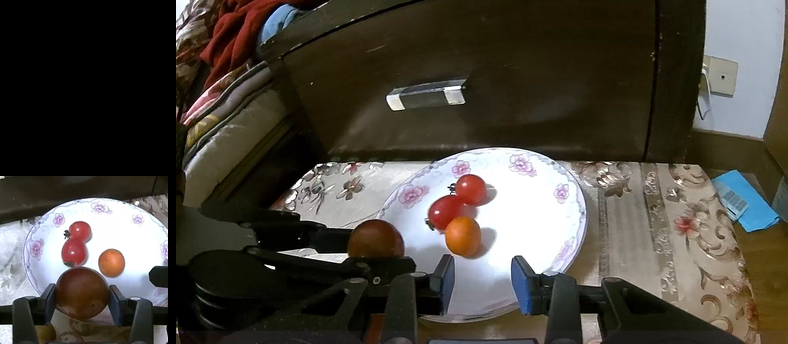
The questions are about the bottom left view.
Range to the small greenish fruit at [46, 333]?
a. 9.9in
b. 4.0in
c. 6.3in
c
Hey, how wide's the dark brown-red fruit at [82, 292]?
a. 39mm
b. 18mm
a
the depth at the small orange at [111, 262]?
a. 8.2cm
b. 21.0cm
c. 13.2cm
b
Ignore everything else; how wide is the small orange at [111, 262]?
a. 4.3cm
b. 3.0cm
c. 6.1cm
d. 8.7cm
b
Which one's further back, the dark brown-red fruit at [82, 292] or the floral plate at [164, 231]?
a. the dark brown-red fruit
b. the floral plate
b
